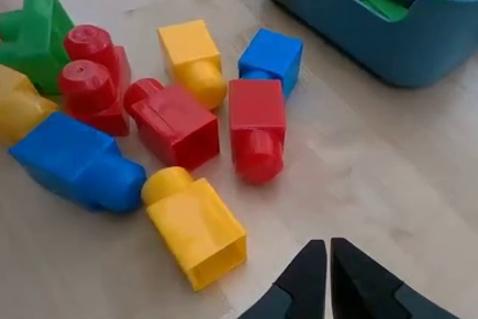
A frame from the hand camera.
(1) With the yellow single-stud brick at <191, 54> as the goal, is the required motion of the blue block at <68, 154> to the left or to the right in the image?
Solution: right
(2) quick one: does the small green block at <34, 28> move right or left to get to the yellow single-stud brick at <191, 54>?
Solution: right
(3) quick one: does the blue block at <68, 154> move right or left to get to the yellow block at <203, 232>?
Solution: right
